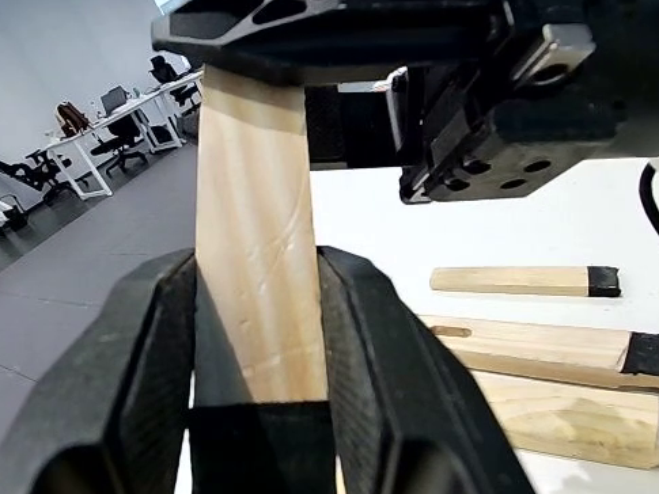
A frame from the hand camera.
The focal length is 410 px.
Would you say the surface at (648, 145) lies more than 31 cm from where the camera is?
no
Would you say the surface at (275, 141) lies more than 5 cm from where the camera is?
yes
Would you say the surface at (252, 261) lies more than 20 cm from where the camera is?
no
